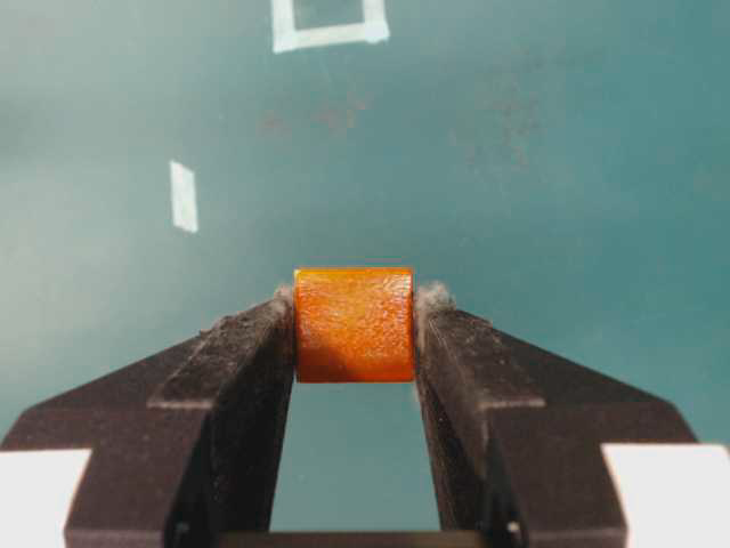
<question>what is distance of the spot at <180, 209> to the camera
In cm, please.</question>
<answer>It's 38.6 centimeters away.</answer>
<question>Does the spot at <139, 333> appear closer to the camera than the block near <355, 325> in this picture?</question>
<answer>Nope.</answer>
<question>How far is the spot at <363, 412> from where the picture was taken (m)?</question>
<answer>I'd estimate 0.348 meters.</answer>
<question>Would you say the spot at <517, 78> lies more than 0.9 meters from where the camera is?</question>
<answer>Nope.</answer>
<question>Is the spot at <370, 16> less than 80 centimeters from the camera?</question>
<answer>Yep.</answer>
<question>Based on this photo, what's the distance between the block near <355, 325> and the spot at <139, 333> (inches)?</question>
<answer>About 9.1 inches.</answer>
